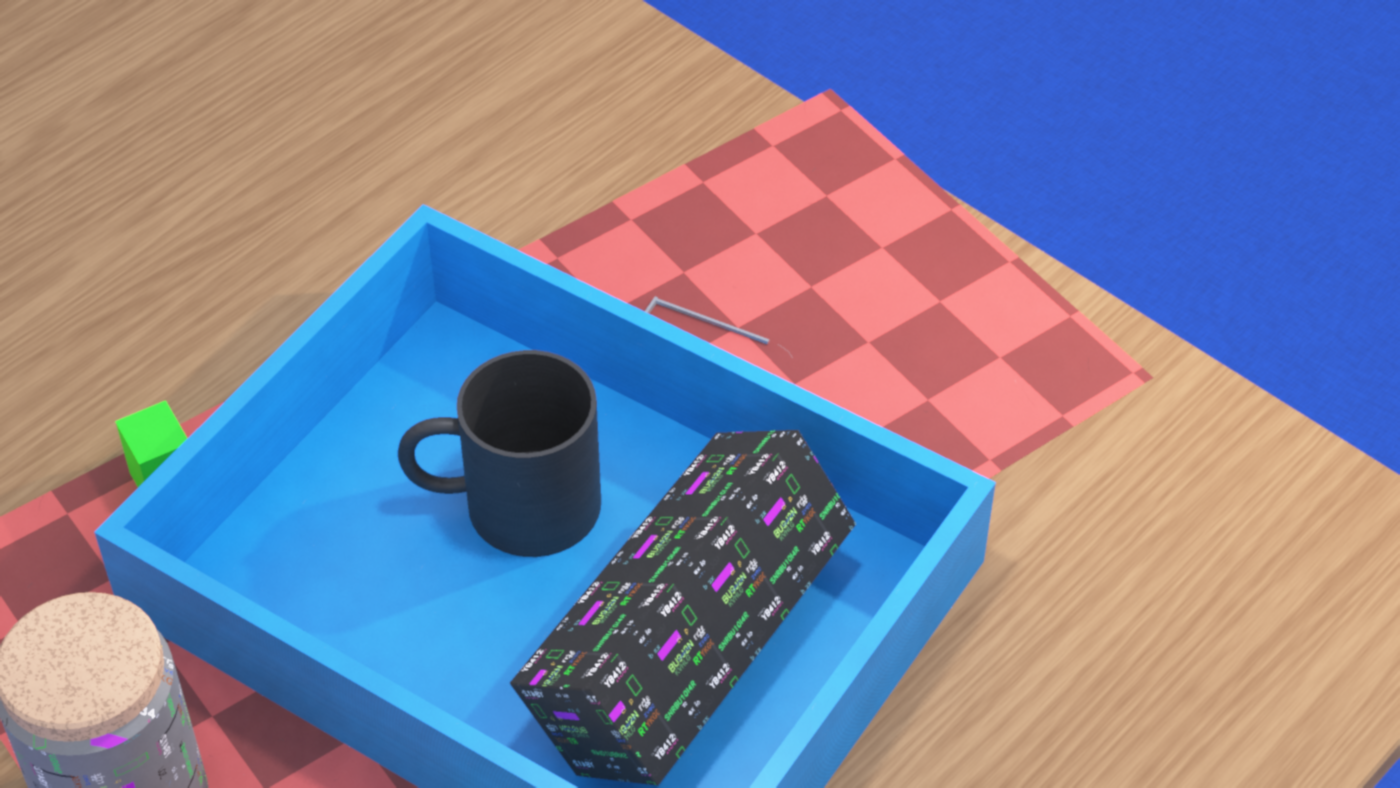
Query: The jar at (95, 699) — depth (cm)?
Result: 121 centimetres
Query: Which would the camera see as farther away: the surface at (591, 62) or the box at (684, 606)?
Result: The surface at (591, 62)
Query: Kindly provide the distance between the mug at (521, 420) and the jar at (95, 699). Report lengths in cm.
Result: 34 centimetres
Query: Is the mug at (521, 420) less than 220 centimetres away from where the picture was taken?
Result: Yes
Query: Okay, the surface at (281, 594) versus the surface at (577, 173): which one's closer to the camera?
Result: The surface at (281, 594)
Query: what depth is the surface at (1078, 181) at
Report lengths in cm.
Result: 285 centimetres
